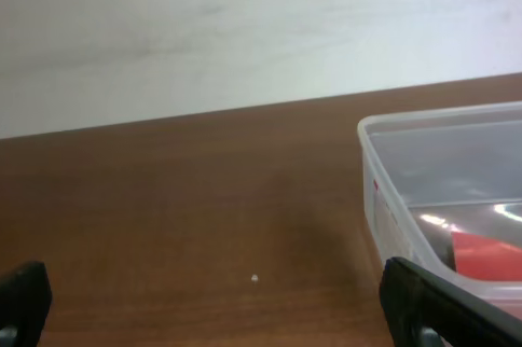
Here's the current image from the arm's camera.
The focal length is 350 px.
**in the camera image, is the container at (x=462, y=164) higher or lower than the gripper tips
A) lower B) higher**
B) higher

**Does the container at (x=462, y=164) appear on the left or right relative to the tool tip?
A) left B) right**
B) right

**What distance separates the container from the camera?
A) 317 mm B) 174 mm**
A) 317 mm

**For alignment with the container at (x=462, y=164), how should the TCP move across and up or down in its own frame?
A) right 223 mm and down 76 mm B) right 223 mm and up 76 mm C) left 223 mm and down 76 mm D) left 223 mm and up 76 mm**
A) right 223 mm and down 76 mm

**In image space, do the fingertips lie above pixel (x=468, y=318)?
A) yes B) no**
A) yes

